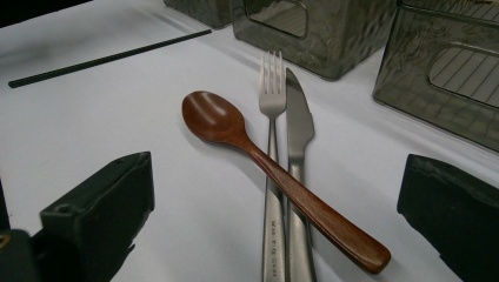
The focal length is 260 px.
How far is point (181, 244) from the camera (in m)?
0.149
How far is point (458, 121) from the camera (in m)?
0.173
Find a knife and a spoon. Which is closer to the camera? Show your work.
Knife: pixel (300, 269), depth ≈ 13.0 cm
Spoon: pixel (213, 119), depth ≈ 19.3 cm
Depths: 13.0 < 19.3
Closer to the camera: knife
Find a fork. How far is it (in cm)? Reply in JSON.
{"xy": [272, 80], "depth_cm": 24.5}
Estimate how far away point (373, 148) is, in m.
0.178
